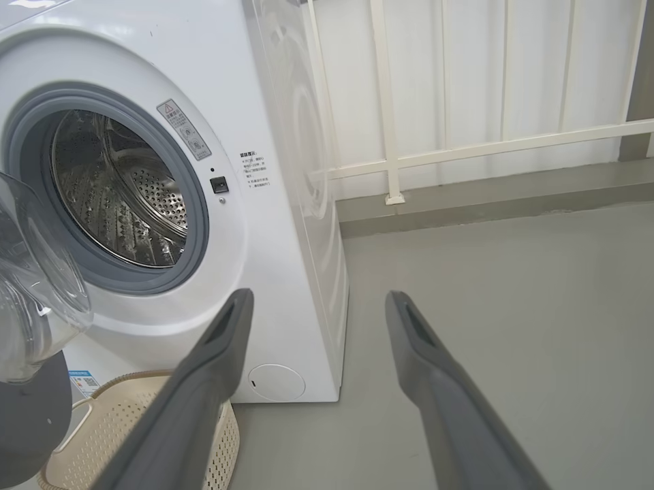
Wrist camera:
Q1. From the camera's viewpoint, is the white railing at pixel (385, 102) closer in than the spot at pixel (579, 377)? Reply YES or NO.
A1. NO

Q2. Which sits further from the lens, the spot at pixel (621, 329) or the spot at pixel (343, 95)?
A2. spot at pixel (343, 95)

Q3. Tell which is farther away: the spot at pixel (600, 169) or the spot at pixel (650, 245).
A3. spot at pixel (600, 169)

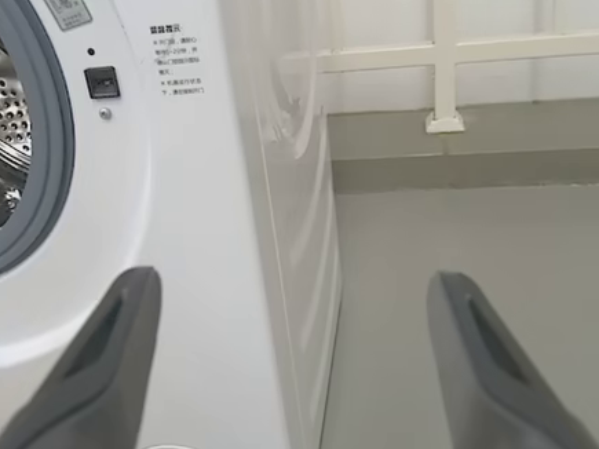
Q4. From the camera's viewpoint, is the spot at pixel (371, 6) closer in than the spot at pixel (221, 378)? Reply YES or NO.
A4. NO

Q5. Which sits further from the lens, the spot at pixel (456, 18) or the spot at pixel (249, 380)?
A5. spot at pixel (456, 18)

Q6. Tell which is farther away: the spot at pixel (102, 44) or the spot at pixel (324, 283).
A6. spot at pixel (324, 283)

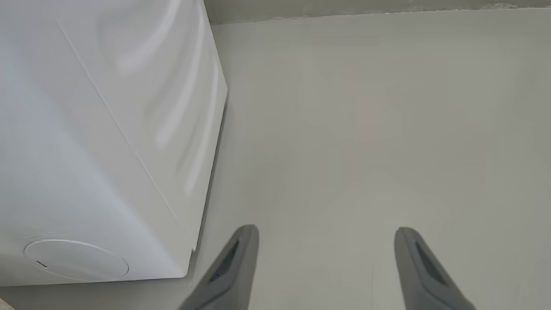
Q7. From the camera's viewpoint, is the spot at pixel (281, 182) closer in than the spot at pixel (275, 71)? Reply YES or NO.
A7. YES

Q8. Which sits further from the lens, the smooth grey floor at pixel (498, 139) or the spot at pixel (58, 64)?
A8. smooth grey floor at pixel (498, 139)

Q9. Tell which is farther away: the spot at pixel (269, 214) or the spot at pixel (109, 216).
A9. spot at pixel (269, 214)

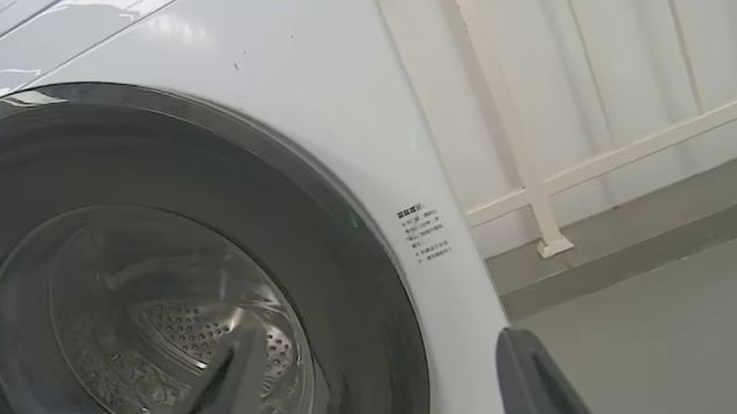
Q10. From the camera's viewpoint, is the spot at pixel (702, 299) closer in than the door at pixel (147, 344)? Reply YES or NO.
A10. NO

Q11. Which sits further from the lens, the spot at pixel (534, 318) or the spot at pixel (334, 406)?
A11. spot at pixel (534, 318)

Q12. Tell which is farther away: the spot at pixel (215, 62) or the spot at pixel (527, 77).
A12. spot at pixel (527, 77)

